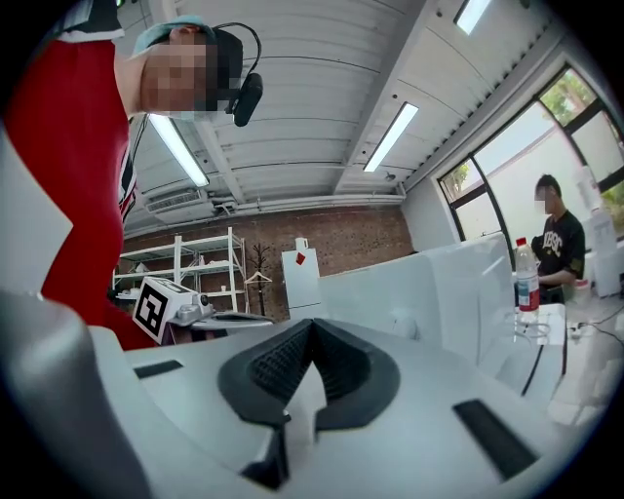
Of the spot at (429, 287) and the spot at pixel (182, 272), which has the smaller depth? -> the spot at (429, 287)
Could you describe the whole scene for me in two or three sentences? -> A wide-angle camera looks out over a gripper with dark, textured jaws, while a person in red with headgear stands close by on the left. Behind them are white shelves, a coat stand and a white cabinet, under a pale ceiling with long strip lights. On the right, someone in a dark T-shirt is by a large window, near a white table with a red-capped bottle on it.
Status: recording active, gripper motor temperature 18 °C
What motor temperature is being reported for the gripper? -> 18 °C
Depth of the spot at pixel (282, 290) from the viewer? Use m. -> 2.56 meters
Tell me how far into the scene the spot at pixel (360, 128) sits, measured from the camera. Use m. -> 1.52 meters
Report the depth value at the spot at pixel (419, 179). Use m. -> 2.53 meters
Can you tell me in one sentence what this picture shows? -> It is a fisheye view from a gripper in a workshop-like room, with one person in red leaning in close on the left and another in a dark T-shirt near the window on the right.
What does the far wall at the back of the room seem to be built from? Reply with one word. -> Brick
